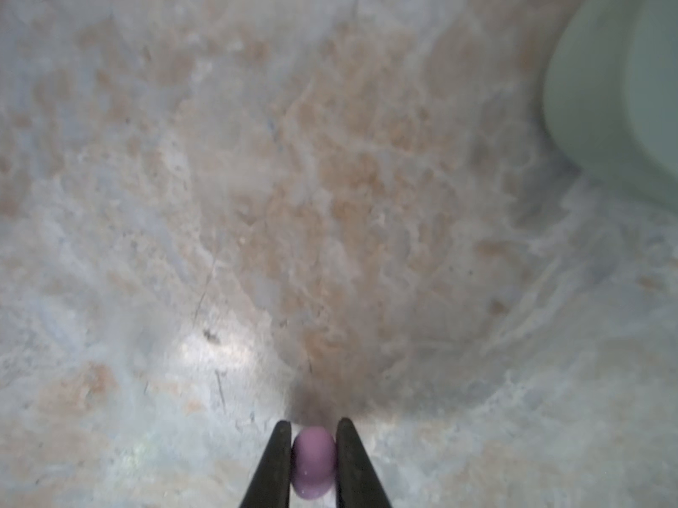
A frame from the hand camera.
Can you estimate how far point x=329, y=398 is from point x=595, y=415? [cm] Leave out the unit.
8.9

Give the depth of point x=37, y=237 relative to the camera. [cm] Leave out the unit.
7.7

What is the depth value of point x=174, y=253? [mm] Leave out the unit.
81

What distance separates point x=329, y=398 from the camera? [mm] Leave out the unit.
96

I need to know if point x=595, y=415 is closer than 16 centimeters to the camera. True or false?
true

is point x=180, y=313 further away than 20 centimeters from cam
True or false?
false

